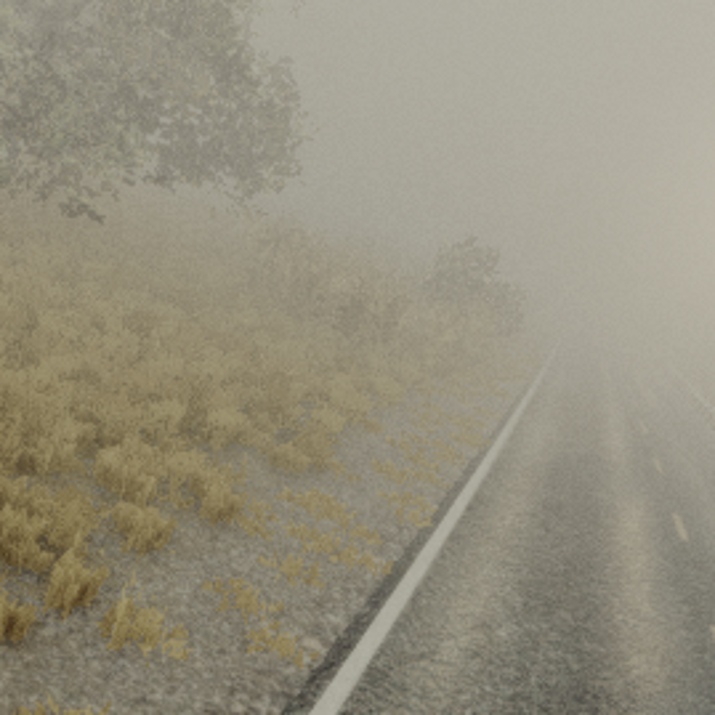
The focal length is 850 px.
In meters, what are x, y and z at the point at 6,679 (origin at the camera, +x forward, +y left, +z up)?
(5.13, 2.20, -2.03)

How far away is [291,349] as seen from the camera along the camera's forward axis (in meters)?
16.5

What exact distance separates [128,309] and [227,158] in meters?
8.48

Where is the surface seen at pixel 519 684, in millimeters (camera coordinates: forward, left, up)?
(7225, -1425, -2895)

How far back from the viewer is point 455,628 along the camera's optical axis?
25.8ft

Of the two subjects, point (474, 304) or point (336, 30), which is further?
point (336, 30)

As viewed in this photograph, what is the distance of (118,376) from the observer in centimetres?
1059

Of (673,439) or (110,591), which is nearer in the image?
(110,591)

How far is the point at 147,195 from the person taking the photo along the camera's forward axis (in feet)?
106

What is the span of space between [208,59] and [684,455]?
16634 millimetres

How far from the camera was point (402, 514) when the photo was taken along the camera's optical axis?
1082cm

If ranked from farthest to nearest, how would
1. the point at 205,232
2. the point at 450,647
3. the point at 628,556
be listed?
the point at 205,232 → the point at 628,556 → the point at 450,647

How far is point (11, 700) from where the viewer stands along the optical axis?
4968mm

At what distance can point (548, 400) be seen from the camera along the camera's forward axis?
81.9ft

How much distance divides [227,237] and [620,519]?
1999cm

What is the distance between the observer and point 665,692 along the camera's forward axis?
321 inches

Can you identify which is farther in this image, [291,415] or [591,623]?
[291,415]

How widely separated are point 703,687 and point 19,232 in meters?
14.6

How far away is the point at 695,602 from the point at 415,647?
19.3ft

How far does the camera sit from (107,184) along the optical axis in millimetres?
17878

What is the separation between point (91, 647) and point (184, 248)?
18.3 meters

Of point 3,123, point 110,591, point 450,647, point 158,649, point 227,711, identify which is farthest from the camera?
point 3,123

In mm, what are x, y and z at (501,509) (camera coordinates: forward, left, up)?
(12319, -2101, -2270)
